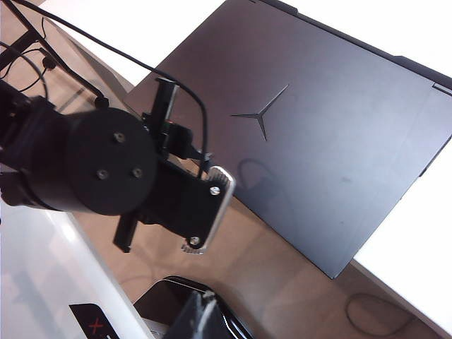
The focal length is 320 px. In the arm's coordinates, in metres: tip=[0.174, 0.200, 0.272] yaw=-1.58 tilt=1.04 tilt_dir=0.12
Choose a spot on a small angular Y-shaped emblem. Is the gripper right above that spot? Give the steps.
Small angular Y-shaped emblem: at (260, 115)
Going straight down, the gripper lands at: (277, 322)
Offset right in the picture: about -0.008 m
Offset up in the picture: about 0.226 m
Picture right, in the arm's axes = (cos(yaw), sin(yaw)) = (cos(-1.58), sin(-1.58)) = (-0.009, -1.000)
Picture up, in the arm's axes = (-sin(yaw), cos(yaw)) = (1.000, -0.009)
Move = offset right * picture right + offset up * picture up = -0.008 * (-0.009, -1.000) + 0.226 * (1.000, -0.009) = (0.226, 0.006) m
New position = tip + move = (0.174, 0.200) + (0.226, 0.006) = (0.400, 0.206) m
Length of the move = sqrt(0.226^2 + 0.006^2) = 0.226 m
Lined up (within 0.02 m)? 0.226 >= 0.02, so no
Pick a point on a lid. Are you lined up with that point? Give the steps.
Lid: at (332, 134)
Going straight down, the gripper lands at: (277, 322)
Offset right in the picture: about 0.071 m
Offset up in the picture: about 0.190 m
Picture right, in the arm's axes = (cos(yaw), sin(yaw)) = (cos(-1.58), sin(-1.58)) = (-0.009, -1.000)
Picture up, in the arm's axes = (-sin(yaw), cos(yaw)) = (1.000, -0.009)
Move = offset right * picture right + offset up * picture up = 0.071 * (-0.009, -1.000) + 0.190 * (1.000, -0.009) = (0.189, -0.073) m
New position = tip + move = (0.174, 0.200) + (0.189, -0.073) = (0.363, 0.127) m
Length of the move = sqrt(0.189^2 + (-0.073)^2) = 0.203 m
Lined up (within 0.02 m)? 0.203 >= 0.02, so no
